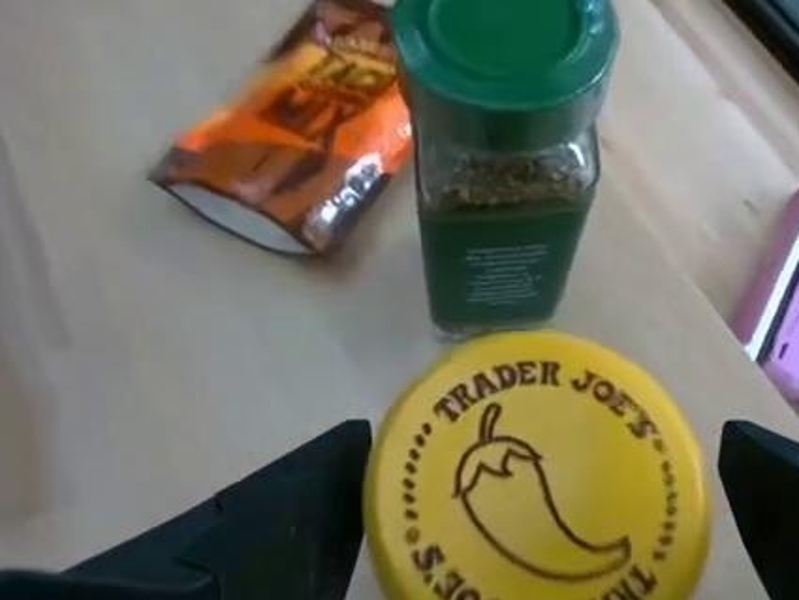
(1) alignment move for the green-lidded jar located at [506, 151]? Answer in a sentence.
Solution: You'd go 0.3 inches to the left and 1.9 inches up.
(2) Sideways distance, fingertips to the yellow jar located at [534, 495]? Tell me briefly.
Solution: Looks like 0.2 inches to the left.
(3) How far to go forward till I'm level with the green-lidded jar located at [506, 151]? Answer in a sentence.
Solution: It's 1.2 inches.
